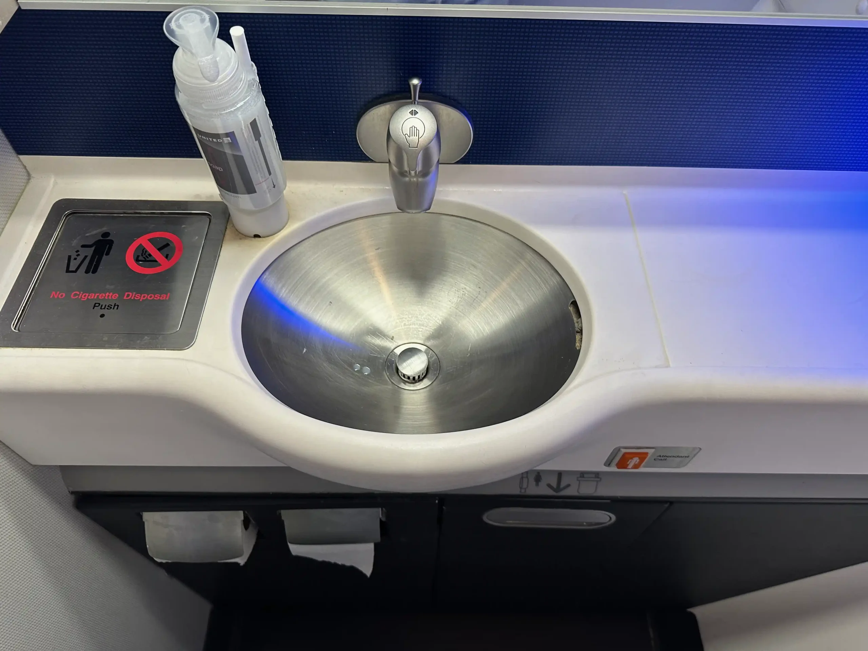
Ranking the soap bottle at (229,119) and the toilet paper roll at (199,536) by depth, the farther comes out as the toilet paper roll.
The camera depth at the silver faucet is 26.7 inches.
The toilet paper dispenser at (242,535) lies at roughly 31.3 inches from the camera.
From the camera's viewpoint, the closer of the point at (189,62) and the point at (253,505) is the point at (189,62).
